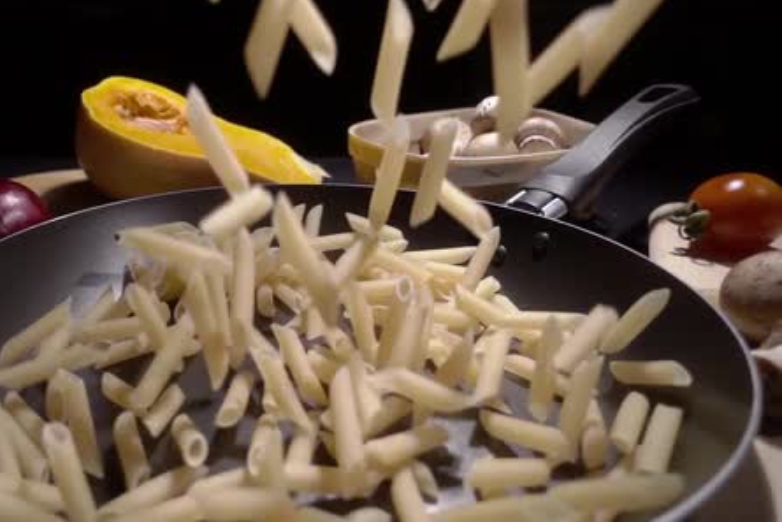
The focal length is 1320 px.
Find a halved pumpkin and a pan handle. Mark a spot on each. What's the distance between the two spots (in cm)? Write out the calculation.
Halved pumpkin: at (166, 145), depth ≈ 95.8 cm
Pan handle: at (600, 153), depth ≈ 88.7 cm
Gap across the image ≈ 29.7 cm
Depth gap = 95.8 - 88.7 = 7.1 cm
Distance = sqrt(gap across the image^2 + depth gap^2) = sqrt(29.7^2 + 7.1^2) = 30.5 cm
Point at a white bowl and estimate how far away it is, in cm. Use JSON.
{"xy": [461, 167], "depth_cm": 90.9}
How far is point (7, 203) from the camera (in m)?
0.89
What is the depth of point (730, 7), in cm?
115.8
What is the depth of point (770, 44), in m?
1.17
